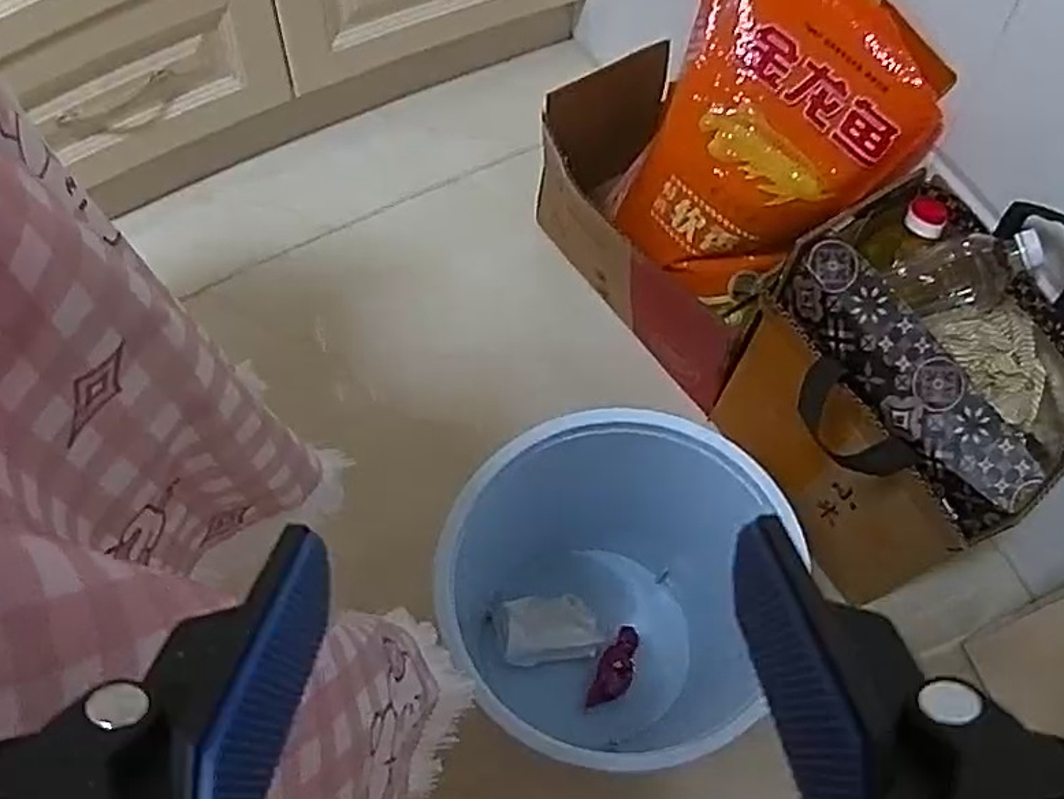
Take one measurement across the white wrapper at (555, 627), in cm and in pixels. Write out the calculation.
True size ≈ 9.1 cm
Edge pixels: (497, 636), (597, 621)
Apparent size = sqrt((597 - 497)^2 + (636 - 621)^2) = 101 px
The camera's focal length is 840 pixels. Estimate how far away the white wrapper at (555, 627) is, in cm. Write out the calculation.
Distance from the camera = focal length * true size / apparent size = 840 * 9.1 / 101 = 75.7 cm
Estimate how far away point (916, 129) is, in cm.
65.6
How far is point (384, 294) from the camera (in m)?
0.943
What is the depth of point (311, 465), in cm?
37.9
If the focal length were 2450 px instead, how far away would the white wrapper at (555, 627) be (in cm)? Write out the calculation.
Distance from the camera = focal length * true size / apparent size = 2450 * 9.1 / 101 = 220.7 cm
